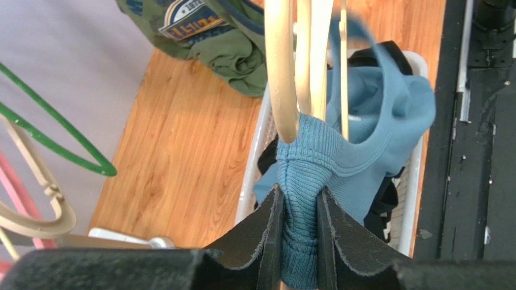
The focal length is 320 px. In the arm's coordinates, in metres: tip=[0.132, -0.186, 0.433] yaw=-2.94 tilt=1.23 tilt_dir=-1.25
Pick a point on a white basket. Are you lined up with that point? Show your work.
White basket: pixel (403, 215)
Spot straight below the gripper: (301, 193)
Offset right in the image ≈ 0.033 m
Offset up in the image ≈ 0.034 m, after correcting for the viewing angle (in raw pixels, the point is below the landing spot)
Image right, in the arm's axes = (cos(yaw), sin(yaw)) = (cos(-2.94), sin(-2.94)) = (-0.980, -0.200)
Image up, in the arm's axes = (-sin(yaw), cos(yaw)) = (0.200, -0.980)
Move = offset right × image right + offset up × image up = 0.033 × (-0.980, -0.200) + 0.034 × (0.200, -0.980) = (-0.026, -0.040) m
Goal = tip + move = (0.132, -0.186) + (-0.026, -0.040) = (0.106, -0.226) m
Distance to move = √((-0.026)² + (-0.040)²) = 0.048 m
Lined up (within 0.02 m)? 0.048 ≥ 0.02, so no
